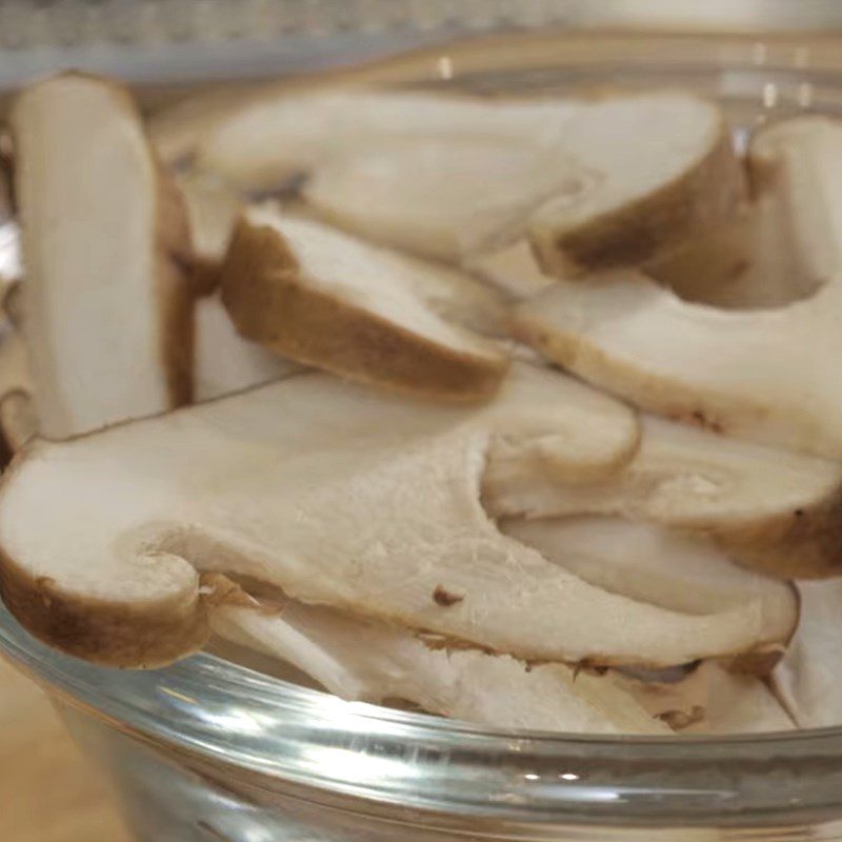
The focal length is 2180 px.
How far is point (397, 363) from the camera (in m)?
0.234
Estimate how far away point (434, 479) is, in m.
0.225
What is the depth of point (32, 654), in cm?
21.3
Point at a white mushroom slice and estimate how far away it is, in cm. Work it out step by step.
Location: (432, 674)
Edges: (211, 620), (668, 730)
Span in the image = sqrt((668 - 211)^2 + (730 - 620)^2) = 470 px
Real span: about 4.6 cm
Distance = focal length * real span / span in the image = 2180 * 4.6 / 470 = 21.3 cm
